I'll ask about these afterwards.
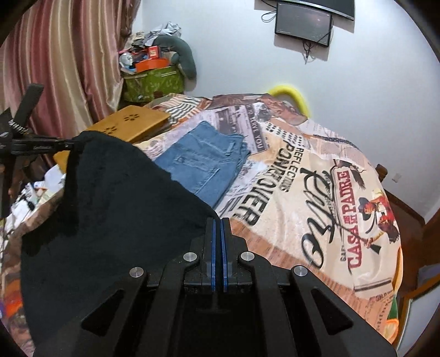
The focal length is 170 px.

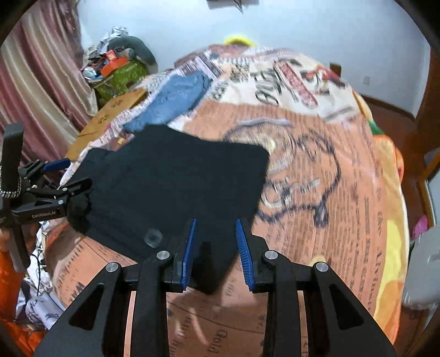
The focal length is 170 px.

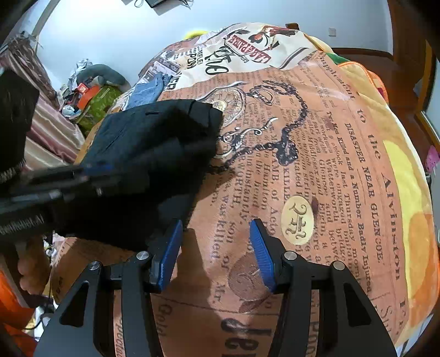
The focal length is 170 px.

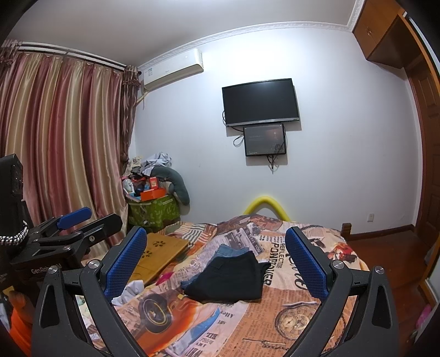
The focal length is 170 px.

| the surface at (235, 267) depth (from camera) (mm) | 592 |
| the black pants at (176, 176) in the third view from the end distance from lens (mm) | 227 |
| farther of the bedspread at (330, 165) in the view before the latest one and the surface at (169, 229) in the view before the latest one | bedspread at (330, 165) in the view before the latest one |
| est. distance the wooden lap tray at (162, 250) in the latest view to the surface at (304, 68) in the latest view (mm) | 2070 |
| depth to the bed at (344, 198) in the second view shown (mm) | 205 |
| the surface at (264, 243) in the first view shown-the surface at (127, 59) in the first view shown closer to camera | surface at (264, 243) in the first view shown |
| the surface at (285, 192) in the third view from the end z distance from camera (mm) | 205 |
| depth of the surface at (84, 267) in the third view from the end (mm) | 131 |
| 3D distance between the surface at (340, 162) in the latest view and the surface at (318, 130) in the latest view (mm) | 396 |
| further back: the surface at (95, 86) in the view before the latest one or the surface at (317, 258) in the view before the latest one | surface at (95, 86) in the view before the latest one |
